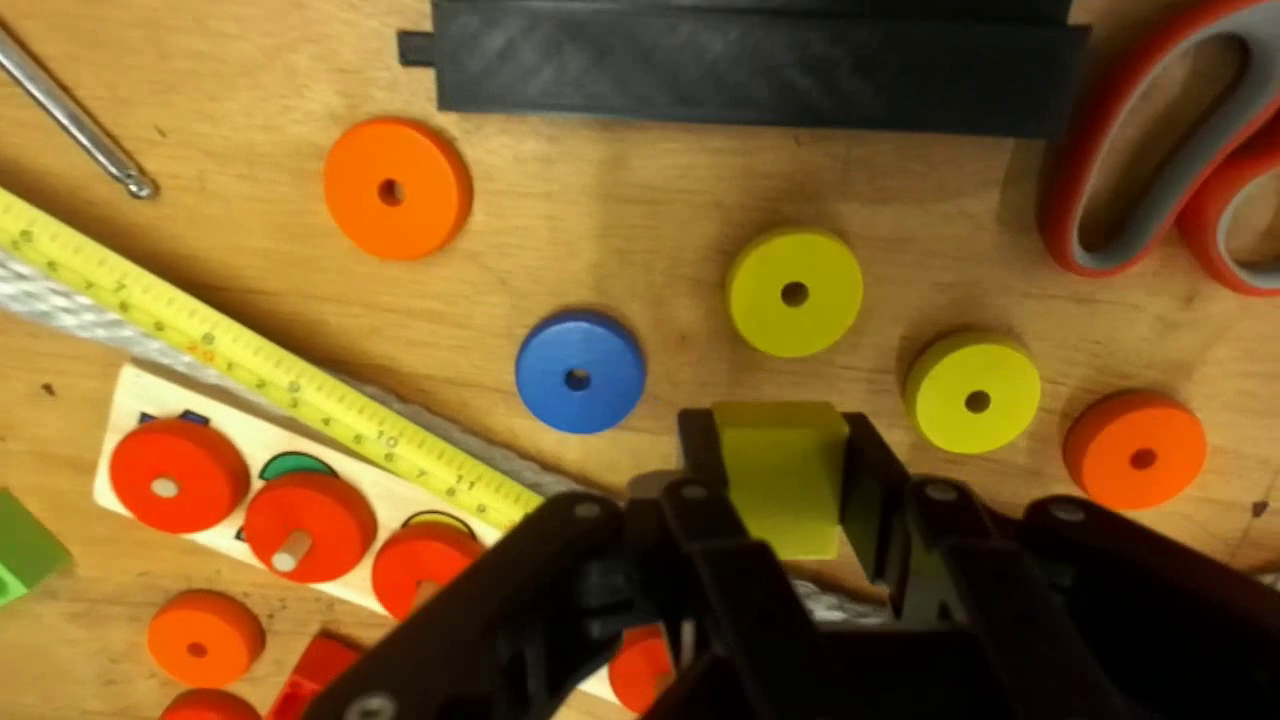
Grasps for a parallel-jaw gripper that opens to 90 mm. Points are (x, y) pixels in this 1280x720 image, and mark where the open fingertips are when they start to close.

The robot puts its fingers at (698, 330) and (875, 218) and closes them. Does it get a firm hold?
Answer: Yes

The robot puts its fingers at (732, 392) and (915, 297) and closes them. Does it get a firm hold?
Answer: No

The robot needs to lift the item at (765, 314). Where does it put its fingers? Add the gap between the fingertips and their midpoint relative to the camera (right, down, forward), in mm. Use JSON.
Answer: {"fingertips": [[697, 331], [889, 238]], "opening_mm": 59, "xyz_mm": [42, -22, 207]}

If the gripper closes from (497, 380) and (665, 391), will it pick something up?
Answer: Yes

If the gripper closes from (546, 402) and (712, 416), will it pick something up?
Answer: No

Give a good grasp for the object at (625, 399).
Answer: [[484, 340], [678, 394]]

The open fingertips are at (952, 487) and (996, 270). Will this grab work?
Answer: Yes

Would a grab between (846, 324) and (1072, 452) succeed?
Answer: No

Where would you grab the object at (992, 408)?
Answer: [[883, 444], [1053, 322]]

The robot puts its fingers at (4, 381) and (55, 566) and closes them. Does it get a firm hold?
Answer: No

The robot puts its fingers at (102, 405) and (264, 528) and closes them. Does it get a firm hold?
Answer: No

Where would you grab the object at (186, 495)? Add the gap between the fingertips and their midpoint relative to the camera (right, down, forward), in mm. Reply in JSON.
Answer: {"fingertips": [[176, 394], [194, 539]], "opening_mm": 54, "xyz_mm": [-140, 33, 226]}

